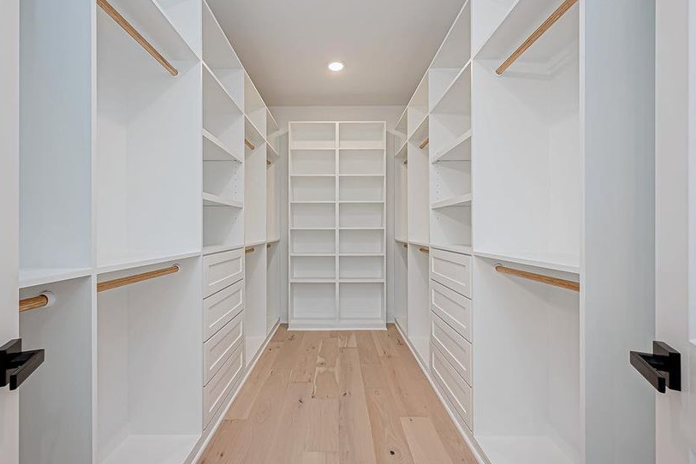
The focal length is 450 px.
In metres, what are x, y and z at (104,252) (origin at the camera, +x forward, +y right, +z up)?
(1.93, -1.05, -0.09)

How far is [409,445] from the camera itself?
7.02ft

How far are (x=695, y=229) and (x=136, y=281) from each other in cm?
153

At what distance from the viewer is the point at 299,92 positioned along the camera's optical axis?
460 centimetres

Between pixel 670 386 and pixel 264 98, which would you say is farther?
pixel 264 98

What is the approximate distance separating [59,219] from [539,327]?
6.55 ft

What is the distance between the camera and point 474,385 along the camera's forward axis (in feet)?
7.01

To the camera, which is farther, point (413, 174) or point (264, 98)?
point (264, 98)

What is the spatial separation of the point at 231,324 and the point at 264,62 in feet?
7.45

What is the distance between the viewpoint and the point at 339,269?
4792 mm

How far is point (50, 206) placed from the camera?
122cm

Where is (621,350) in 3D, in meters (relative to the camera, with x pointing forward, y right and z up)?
(1.29, 0.77, -0.33)

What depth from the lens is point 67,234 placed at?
1212 mm

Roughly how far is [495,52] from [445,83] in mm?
950

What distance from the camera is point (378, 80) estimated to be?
425 centimetres

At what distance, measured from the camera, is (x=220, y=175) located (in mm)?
2992

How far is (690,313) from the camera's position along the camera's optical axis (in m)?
0.62

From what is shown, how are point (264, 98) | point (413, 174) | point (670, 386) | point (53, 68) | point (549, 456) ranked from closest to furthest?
1. point (670, 386)
2. point (53, 68)
3. point (549, 456)
4. point (413, 174)
5. point (264, 98)

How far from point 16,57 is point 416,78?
153 inches

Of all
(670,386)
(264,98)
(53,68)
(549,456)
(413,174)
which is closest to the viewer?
(670,386)

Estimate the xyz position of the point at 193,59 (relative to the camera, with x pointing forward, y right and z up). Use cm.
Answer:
(208, -72, 80)

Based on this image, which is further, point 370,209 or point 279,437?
point 370,209

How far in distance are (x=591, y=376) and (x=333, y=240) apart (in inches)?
146
